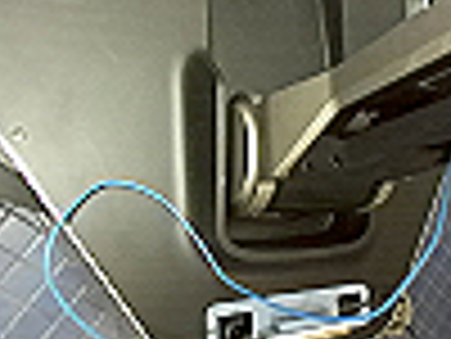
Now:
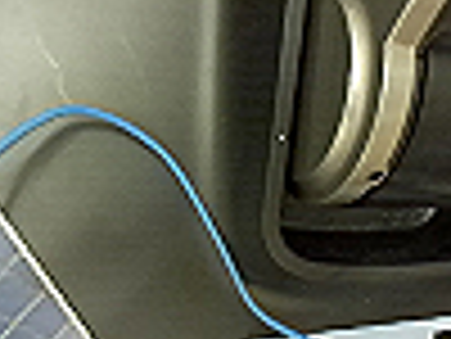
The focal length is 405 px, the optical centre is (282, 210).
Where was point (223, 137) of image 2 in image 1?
[191, 185]
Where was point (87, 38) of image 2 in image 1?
[115, 140]
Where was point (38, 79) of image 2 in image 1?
[92, 163]
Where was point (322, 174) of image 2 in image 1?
[242, 197]
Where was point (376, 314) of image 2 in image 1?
[295, 282]
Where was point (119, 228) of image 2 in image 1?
[138, 239]
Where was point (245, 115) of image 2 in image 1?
[202, 171]
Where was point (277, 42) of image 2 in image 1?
[215, 133]
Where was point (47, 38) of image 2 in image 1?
[95, 142]
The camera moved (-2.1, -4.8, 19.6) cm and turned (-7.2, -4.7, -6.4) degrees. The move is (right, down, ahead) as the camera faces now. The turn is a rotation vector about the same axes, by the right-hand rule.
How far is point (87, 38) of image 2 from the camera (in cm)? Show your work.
Match in image 1: (115, 140)
Lens distortion: small
Without the rotation = (115, 140) rotated by (7.2, 4.7, 6.4) degrees = (160, 72)
Shift in x = 160 − 87 = 73 px
Pixels from centre = 160 − 282 = -122 px
Depth = (focal length × move right − pixels from centre × move ahead) ÷ shift = (405 × (-2.1) − (-122) × 19.6) ÷ 73 = (-850.5 − (-2391.2)) ÷ 73 = 1540.7 ÷ 73 = 21.1 cm
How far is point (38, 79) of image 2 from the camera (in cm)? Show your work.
Match in image 1: (92, 163)
Lens distortion: small
Without the rotation = (92, 163) rotated by (7.2, 4.7, 6.4) degrees = (136, 94)
Shift in x = 136 − 38 = 98 px
Pixels from centre = 136 − 282 = -146 px
Depth = (focal length × move right − pixels from centre × move ahead) ÷ shift = (405 × (-2.1) − (-146) × 19.6) ÷ 98 = (-850.5 − (-2861.6)) ÷ 98 = 2011.1 ÷ 98 = 20.5 cm
